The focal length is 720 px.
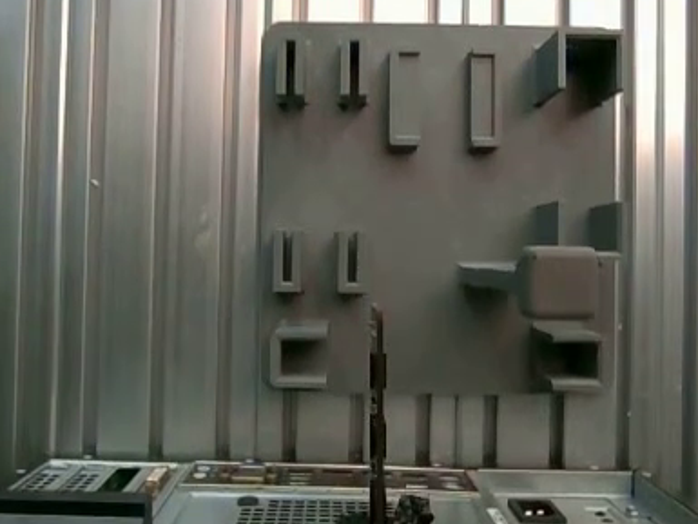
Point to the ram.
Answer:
(374, 385)

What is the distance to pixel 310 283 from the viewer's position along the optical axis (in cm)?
41.7

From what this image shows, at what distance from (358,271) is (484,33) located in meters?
0.16

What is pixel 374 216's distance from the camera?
419 millimetres

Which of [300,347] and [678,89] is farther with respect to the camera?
[678,89]

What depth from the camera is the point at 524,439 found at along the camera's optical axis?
427 mm

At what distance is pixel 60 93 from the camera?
42.0 centimetres

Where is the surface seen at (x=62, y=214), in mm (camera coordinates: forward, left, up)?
(420, 170, 28)

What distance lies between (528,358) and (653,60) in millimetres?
193

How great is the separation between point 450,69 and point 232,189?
145 millimetres

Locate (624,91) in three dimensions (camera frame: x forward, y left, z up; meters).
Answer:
(0.431, -0.165, 0.102)

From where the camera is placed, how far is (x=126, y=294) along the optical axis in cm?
42.1

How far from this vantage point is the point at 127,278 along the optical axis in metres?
0.42

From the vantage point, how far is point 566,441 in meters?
0.43

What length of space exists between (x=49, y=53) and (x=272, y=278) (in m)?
0.19

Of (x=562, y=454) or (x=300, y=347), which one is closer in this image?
(x=300, y=347)

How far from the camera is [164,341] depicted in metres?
0.42
